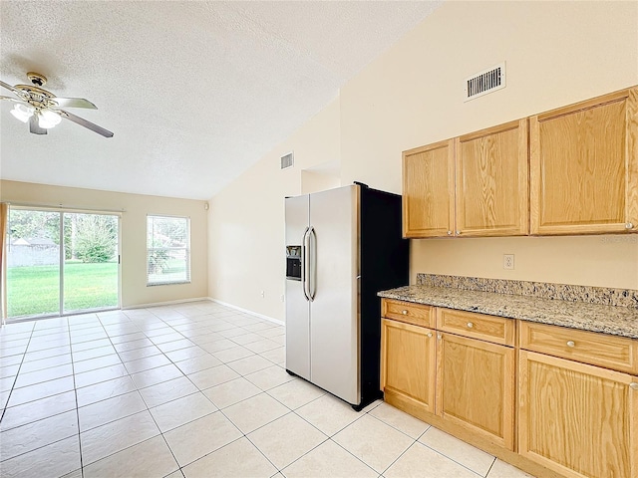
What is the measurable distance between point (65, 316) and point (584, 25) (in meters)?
7.70

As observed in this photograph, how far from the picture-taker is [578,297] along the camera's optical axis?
6.11 ft

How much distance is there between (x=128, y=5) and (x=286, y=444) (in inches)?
132

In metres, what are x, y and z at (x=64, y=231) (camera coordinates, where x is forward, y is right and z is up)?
(5.30, -4.66, 0.14)

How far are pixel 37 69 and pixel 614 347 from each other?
14.9 ft

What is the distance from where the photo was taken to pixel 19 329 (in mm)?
4504

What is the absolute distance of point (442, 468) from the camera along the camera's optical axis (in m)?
1.68

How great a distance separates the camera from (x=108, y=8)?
217 cm

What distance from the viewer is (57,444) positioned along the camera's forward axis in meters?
1.89

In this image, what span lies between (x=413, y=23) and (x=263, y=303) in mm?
4357

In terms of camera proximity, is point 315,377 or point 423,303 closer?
point 423,303

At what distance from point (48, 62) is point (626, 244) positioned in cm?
453

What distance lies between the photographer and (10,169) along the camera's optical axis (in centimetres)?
445

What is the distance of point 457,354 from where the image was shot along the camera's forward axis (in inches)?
74.7

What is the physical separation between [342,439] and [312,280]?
1192 mm

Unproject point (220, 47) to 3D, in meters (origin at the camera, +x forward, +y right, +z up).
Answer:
(2.66, -0.90, 1.76)

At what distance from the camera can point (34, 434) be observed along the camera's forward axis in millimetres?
1993

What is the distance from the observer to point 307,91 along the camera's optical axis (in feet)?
11.2

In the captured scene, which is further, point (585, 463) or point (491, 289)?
point (491, 289)

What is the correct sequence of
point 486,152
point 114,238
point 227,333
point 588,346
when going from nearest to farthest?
point 588,346, point 486,152, point 227,333, point 114,238

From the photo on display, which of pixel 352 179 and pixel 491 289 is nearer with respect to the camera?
pixel 491 289

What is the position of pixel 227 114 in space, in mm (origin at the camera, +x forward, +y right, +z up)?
(3664, -1152, 1579)

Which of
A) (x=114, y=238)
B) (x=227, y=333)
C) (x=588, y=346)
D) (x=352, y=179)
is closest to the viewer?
(x=588, y=346)
